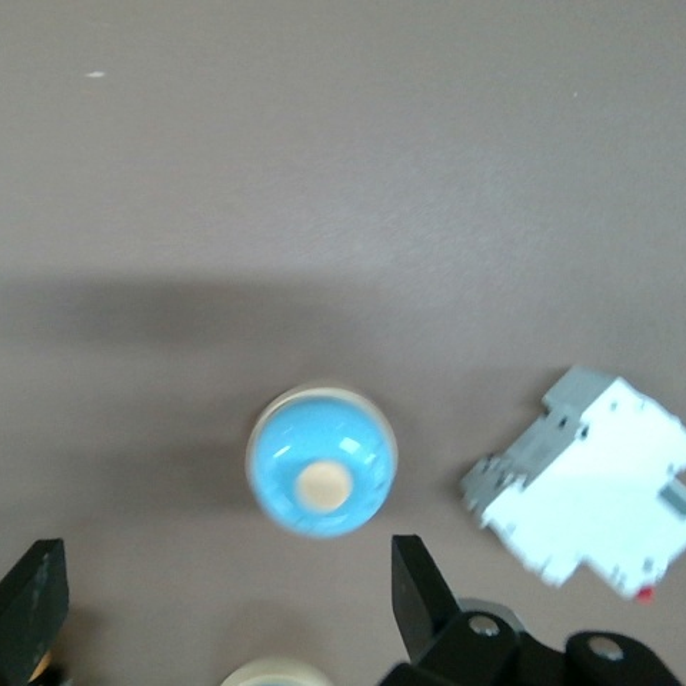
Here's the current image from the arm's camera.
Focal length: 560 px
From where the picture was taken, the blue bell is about 214 mm away.
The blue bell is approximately 62 mm in width.
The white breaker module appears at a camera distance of 211 mm.
